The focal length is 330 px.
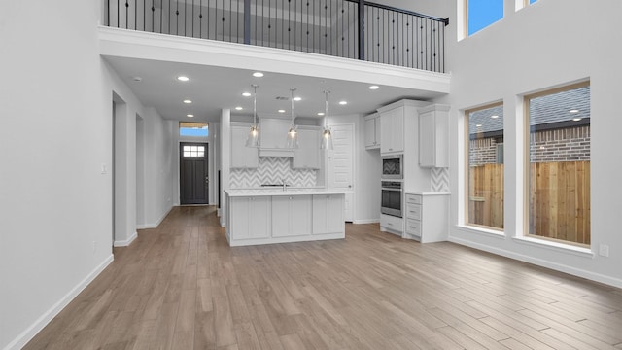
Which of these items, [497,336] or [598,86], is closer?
[497,336]

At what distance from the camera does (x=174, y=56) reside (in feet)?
13.3

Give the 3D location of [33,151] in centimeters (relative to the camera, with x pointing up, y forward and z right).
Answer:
(17, 236, -201)

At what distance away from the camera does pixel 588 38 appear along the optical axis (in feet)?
11.7

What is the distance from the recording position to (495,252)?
4.71 metres

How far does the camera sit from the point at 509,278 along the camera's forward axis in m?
3.59

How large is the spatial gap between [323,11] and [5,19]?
298 inches

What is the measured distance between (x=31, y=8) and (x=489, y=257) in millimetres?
5534

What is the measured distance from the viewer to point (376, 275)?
145 inches

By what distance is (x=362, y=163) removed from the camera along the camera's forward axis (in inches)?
301

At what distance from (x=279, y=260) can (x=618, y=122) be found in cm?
406

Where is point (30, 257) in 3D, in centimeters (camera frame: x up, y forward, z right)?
(-58, 231, -198)

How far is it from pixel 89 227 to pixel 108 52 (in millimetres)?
2031

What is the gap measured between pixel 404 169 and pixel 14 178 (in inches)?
207

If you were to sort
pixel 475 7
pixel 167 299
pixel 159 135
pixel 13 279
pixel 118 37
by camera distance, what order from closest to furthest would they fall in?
pixel 13 279 < pixel 167 299 < pixel 118 37 < pixel 475 7 < pixel 159 135

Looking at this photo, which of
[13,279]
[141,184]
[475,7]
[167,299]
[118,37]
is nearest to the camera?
[13,279]

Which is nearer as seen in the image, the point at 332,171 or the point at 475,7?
the point at 475,7

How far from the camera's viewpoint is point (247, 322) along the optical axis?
99.5 inches

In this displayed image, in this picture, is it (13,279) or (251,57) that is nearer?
(13,279)

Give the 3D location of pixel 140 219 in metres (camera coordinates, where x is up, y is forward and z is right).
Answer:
(-0.93, 6.84, -3.57)

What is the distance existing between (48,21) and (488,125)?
5.44 m

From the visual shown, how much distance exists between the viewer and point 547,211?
4.20 meters

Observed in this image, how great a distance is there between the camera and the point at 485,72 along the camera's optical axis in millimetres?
4902
